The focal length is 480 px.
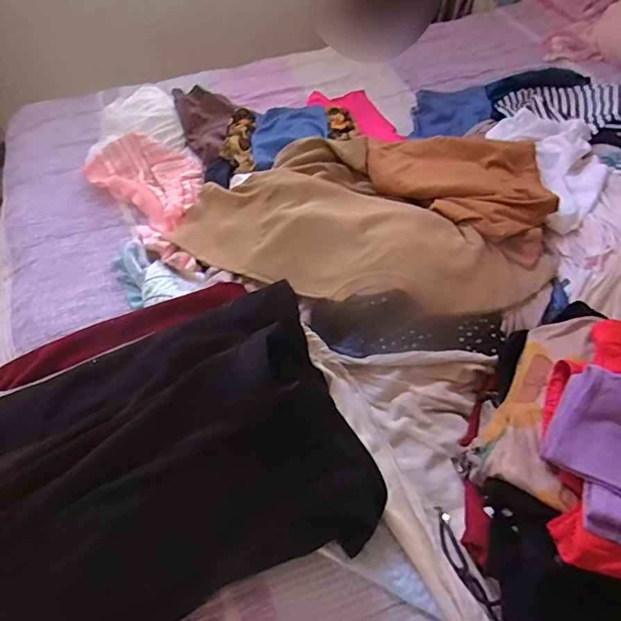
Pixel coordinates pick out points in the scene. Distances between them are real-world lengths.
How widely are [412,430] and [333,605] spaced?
0.279m

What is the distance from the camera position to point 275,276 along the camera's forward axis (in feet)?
2.862

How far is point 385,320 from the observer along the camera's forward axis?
2.734 feet

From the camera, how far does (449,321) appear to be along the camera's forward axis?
0.829 m

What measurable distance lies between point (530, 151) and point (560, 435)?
74.9cm

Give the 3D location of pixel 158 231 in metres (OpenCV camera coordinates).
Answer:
(-0.336, -0.175, 1.056)

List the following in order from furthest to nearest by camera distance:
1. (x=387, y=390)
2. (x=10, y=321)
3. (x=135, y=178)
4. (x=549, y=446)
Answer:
(x=135, y=178)
(x=10, y=321)
(x=387, y=390)
(x=549, y=446)

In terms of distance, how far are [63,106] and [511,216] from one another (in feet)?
4.280

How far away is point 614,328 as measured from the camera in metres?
0.674

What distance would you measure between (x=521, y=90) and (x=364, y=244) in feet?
2.939

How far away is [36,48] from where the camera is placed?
82.10 inches

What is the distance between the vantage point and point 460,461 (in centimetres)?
74.7

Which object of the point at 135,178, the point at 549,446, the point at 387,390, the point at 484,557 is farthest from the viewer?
the point at 135,178

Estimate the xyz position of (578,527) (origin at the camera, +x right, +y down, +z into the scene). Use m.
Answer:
(0.305, 0.247, 0.542)

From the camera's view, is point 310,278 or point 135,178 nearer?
point 310,278

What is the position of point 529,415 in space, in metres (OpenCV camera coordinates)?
(0.296, 0.141, 0.643)

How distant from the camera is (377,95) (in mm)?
1434

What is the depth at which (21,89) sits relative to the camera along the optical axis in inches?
88.10

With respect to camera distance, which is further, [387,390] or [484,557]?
[387,390]

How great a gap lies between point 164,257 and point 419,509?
2.246 feet

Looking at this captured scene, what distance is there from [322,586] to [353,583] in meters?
0.044

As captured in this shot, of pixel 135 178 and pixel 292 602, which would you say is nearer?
pixel 292 602

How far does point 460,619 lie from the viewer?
0.631m
